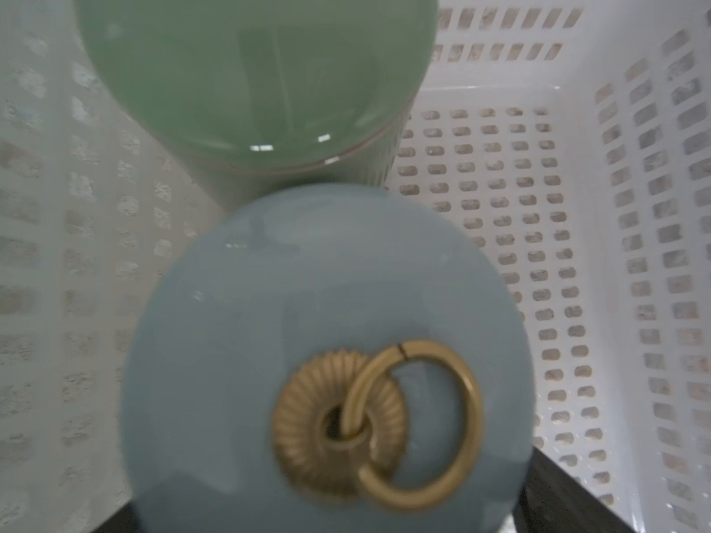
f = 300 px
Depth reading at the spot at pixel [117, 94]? 60 mm
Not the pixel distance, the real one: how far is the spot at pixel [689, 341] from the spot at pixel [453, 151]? 142 mm
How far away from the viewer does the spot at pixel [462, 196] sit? 157 mm
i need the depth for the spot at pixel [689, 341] 133 mm
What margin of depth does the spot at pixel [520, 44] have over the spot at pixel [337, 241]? 88 mm
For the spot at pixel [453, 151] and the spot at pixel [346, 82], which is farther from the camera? the spot at pixel [453, 151]
